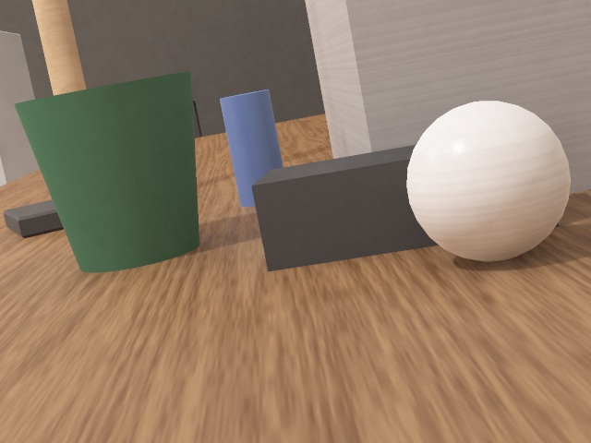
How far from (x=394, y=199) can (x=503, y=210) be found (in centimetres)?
7.6

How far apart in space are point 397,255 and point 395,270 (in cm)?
2.7

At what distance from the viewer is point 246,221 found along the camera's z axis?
53.8 cm

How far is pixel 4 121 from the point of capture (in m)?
3.161

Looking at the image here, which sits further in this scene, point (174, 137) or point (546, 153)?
point (174, 137)

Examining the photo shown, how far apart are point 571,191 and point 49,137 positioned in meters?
0.246

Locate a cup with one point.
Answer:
[120, 169]

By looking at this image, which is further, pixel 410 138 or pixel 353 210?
pixel 410 138

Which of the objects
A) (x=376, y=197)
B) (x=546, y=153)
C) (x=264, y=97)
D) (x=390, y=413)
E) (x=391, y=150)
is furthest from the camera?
(x=264, y=97)

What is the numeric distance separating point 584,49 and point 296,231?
0.160 m

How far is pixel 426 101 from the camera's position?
0.430 metres

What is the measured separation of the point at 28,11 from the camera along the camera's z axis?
4.527m

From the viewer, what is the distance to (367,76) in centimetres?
42.8

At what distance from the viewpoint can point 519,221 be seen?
311mm

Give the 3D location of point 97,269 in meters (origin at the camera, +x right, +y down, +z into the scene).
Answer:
(-0.097, 0.023, 0.463)

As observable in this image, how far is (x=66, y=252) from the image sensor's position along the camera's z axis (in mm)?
551

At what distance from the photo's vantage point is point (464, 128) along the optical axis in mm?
315

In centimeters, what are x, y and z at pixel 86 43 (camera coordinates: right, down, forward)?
(-96.7, -82.1, 436.0)
